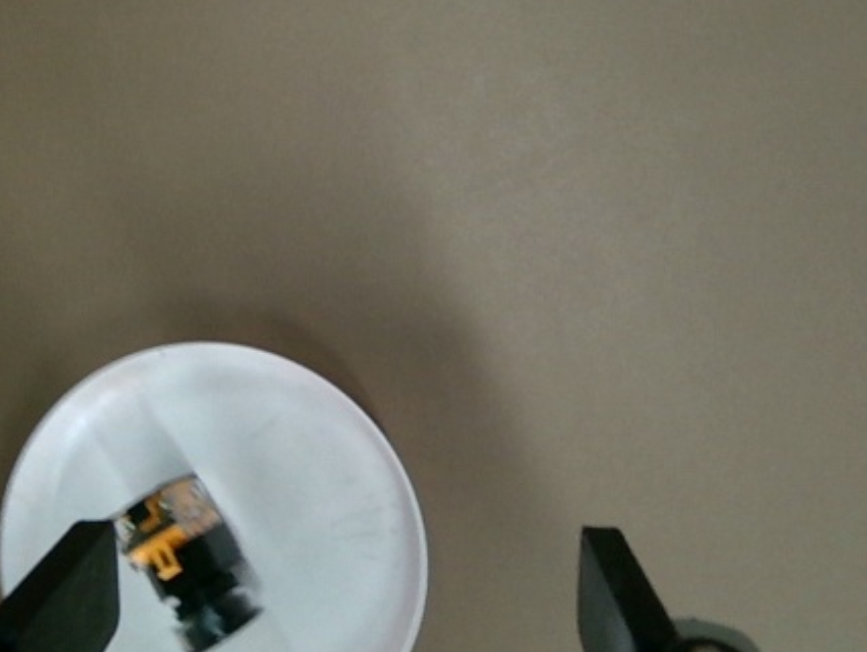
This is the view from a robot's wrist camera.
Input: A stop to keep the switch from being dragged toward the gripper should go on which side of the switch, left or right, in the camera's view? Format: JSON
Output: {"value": "right"}
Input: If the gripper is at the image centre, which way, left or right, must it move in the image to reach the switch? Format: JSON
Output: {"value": "left"}
